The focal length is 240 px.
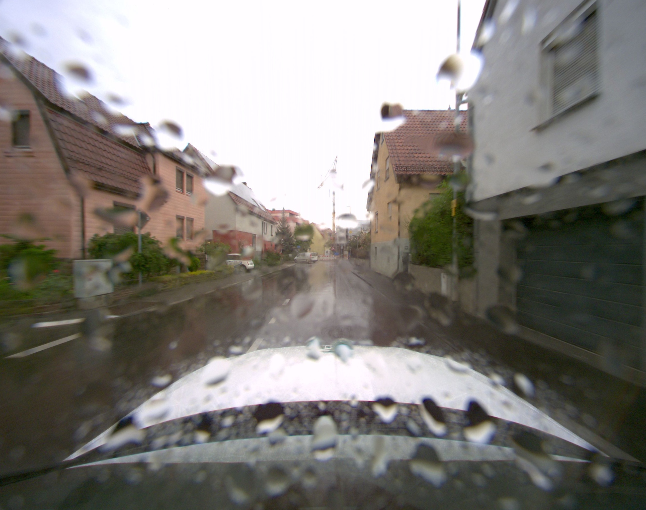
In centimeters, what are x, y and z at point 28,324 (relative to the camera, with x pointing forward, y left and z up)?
(528, 654, -153)

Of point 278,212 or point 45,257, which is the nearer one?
point 45,257

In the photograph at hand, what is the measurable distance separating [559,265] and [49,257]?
1236cm

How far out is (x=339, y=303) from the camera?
7410 mm

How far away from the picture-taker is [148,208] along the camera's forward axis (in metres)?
11.9

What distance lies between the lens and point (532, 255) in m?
4.48

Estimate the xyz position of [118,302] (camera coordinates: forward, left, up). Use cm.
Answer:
(767, 664, -152)

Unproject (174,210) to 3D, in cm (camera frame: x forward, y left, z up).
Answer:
(1389, 878, 243)

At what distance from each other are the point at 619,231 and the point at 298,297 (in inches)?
297

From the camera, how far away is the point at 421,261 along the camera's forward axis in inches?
352

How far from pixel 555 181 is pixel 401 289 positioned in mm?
6314

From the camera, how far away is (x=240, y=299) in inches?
937

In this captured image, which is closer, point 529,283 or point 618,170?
point 618,170

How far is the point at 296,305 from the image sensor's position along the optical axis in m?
7.21

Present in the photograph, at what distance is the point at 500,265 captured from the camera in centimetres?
492

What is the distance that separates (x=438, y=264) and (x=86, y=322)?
366 inches

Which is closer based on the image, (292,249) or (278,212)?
(292,249)

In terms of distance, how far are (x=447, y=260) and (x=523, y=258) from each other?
6.87 feet

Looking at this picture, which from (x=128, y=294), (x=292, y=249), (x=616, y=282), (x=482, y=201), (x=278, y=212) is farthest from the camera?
(x=278, y=212)

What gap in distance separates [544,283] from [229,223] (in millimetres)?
23052

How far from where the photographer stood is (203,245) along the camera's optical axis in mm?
15558

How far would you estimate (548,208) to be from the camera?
3786mm

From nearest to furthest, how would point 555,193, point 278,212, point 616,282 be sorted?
point 616,282 < point 555,193 < point 278,212
